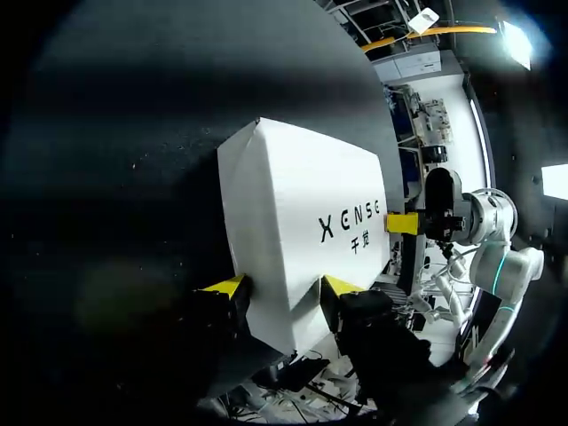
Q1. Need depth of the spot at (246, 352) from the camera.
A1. 4.5 inches

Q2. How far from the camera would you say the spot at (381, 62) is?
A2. 99.0 inches

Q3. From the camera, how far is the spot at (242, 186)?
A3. 3.9 inches

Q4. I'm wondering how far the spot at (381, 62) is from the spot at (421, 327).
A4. 269.3 inches

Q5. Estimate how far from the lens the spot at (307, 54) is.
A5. 7.6 inches

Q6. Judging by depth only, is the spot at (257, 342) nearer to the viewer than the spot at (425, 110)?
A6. yes

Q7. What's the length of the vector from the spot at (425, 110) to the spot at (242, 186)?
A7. 204.9 inches

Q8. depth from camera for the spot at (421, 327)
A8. 141.3 inches

